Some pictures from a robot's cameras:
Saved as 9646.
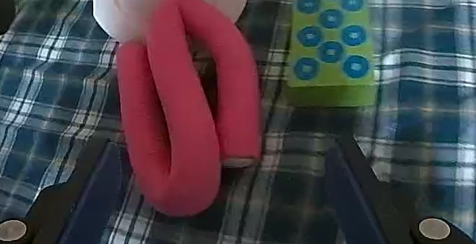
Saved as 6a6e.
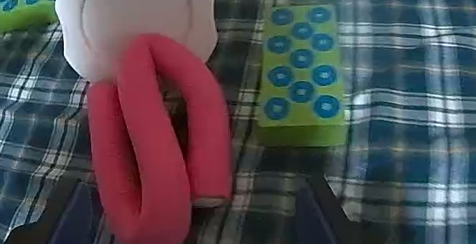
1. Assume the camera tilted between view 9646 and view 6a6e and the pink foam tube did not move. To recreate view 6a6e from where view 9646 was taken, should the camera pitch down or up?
up
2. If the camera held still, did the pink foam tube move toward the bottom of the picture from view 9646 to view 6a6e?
yes
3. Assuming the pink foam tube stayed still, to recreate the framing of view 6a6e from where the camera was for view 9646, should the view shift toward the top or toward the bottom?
toward the top
